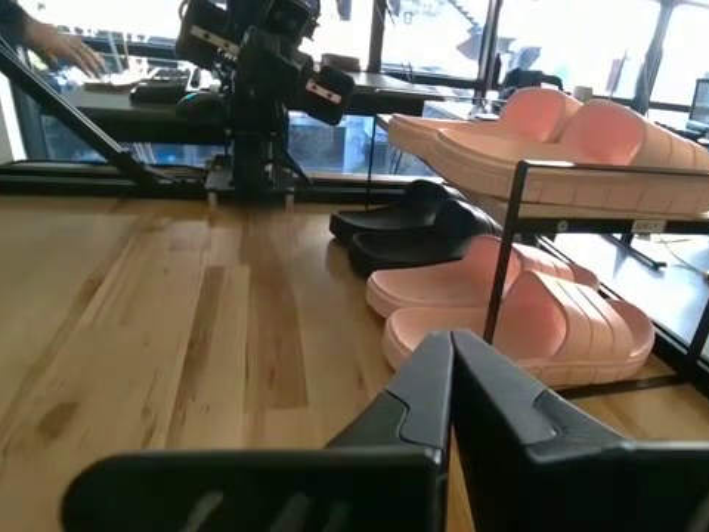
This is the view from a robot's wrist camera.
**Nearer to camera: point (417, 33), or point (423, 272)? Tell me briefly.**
Of point (417, 33) and point (423, 272), the lower depth value goes to point (423, 272).

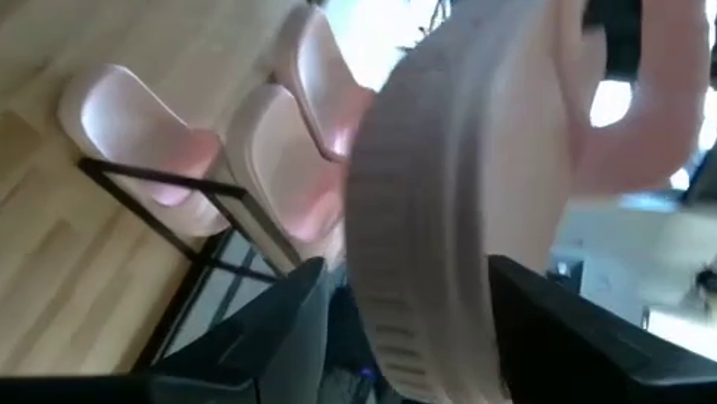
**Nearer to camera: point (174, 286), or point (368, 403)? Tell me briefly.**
Of point (174, 286) and point (368, 403), the lower depth value goes to point (174, 286).

